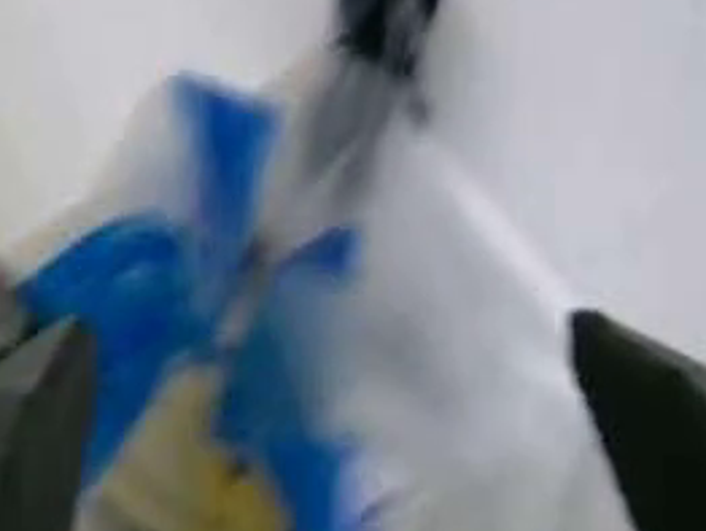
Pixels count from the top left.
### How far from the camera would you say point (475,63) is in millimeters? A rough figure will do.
461 mm

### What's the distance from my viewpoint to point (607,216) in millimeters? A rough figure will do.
448 mm

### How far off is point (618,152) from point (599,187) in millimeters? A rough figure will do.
15 mm

